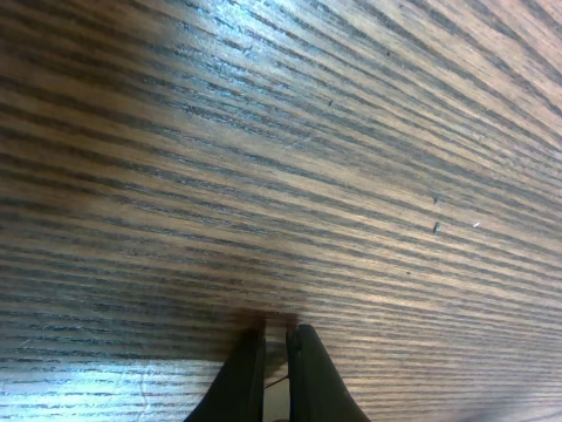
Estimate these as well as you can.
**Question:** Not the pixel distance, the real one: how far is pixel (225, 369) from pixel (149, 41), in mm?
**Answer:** 60mm

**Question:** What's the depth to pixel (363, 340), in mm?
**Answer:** 111mm

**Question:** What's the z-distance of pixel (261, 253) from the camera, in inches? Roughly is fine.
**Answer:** 3in

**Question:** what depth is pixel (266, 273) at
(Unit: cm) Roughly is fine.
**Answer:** 9cm

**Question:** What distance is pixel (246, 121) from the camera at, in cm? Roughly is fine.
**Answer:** 7cm

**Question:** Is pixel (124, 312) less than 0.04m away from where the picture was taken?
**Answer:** no

